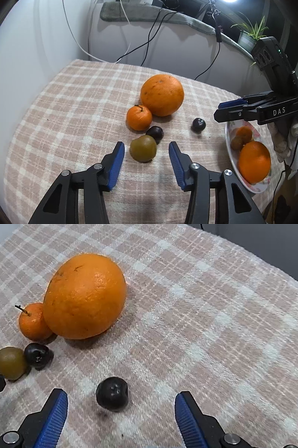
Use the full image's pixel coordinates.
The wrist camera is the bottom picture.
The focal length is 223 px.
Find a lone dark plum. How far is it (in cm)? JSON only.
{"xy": [112, 393], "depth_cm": 15.3}
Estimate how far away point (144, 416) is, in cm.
15.9
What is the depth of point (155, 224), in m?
0.23
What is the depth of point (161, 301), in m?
0.19
